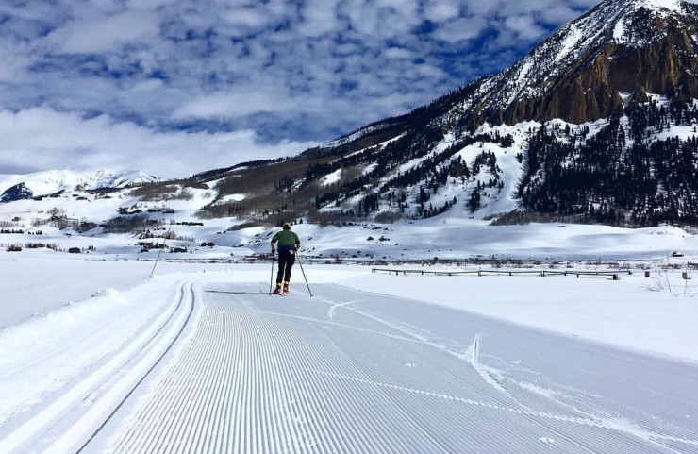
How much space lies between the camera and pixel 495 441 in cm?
285

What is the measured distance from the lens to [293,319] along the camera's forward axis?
322 inches

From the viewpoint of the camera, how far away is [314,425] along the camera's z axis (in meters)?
3.07

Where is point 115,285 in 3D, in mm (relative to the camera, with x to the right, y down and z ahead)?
(-6707, 1694, 13883)

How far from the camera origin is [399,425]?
311 cm

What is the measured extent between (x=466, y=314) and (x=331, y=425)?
263 inches

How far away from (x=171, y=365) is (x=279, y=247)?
9.02m

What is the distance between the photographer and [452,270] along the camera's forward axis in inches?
1703

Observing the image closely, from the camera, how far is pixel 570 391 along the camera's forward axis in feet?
13.0

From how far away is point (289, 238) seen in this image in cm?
1348

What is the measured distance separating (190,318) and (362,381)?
174 inches

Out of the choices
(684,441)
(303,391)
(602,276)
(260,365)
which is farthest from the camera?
(602,276)

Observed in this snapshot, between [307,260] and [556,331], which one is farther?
[307,260]

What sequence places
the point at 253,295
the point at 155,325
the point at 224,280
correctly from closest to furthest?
the point at 155,325 < the point at 253,295 < the point at 224,280

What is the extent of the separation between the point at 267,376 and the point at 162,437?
1546 mm

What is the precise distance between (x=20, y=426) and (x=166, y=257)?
2979 inches

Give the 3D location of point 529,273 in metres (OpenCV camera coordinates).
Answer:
(13.37, 3.45, 35.37)

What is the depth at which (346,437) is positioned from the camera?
9.46 ft

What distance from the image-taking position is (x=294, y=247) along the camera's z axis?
13526 mm

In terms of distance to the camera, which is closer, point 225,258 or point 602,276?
point 602,276

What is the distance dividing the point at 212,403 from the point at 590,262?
6396cm

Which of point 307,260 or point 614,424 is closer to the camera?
point 614,424

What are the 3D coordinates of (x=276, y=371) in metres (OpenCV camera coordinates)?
(-0.67, 1.34, 4.47)
